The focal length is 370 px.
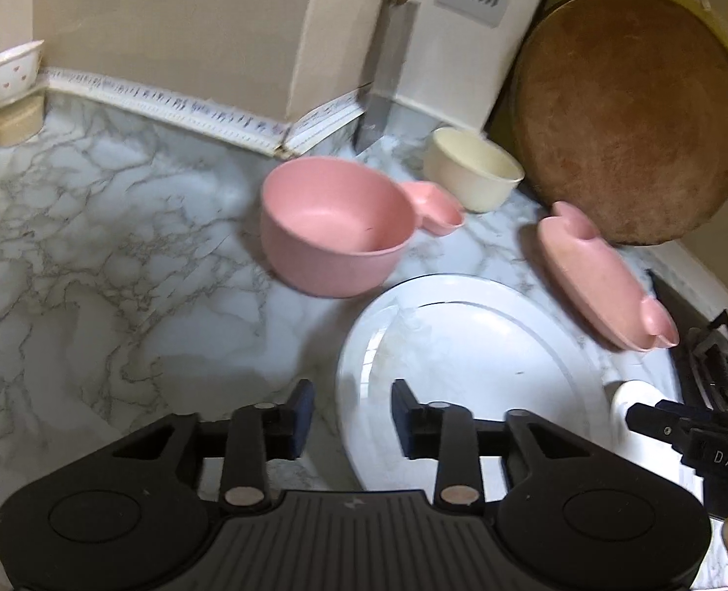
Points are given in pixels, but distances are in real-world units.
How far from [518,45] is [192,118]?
0.382 meters

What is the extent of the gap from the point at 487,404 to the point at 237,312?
0.181 m

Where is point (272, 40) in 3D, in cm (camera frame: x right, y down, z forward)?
(-6.7, -19.4, 22.3)

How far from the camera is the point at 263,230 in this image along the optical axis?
0.792ft

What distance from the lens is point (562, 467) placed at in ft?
0.209

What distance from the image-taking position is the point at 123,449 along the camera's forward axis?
6.9 cm

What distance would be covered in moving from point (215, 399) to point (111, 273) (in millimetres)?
130

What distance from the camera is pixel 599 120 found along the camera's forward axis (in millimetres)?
358

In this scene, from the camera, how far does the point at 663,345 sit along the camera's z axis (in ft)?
1.086

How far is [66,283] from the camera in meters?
0.208

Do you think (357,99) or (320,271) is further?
(357,99)

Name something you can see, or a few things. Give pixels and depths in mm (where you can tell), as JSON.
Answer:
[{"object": "round wooden board", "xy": [627, 115], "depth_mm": 336}, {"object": "cream bowl", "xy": [474, 169]}, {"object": "large white plate", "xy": [479, 361], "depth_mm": 253}, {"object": "pink divided plate", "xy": [602, 272], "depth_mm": 409}, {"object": "cleaver", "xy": [386, 81], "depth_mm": 377}, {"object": "small pink heart dish", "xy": [435, 208]}]

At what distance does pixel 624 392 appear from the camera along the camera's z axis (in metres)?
0.276

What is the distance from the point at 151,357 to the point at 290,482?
0.374 ft

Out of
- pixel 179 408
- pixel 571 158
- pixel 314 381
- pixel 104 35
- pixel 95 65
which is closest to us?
pixel 179 408

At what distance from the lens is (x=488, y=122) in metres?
0.446

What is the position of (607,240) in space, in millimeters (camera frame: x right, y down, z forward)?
(379, -86, 477)

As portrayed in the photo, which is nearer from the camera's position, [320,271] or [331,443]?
[331,443]
